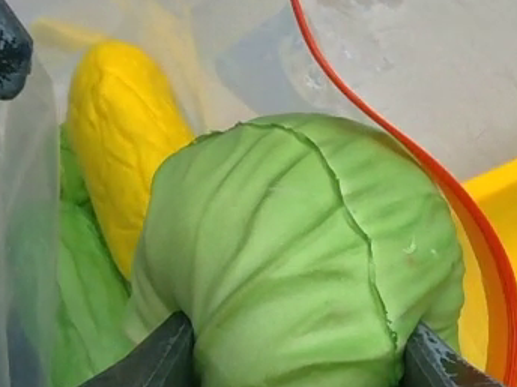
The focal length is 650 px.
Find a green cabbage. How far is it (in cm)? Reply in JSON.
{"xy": [301, 249], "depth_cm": 12.3}
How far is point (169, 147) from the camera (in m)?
0.27
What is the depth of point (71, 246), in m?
0.28
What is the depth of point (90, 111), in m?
0.27
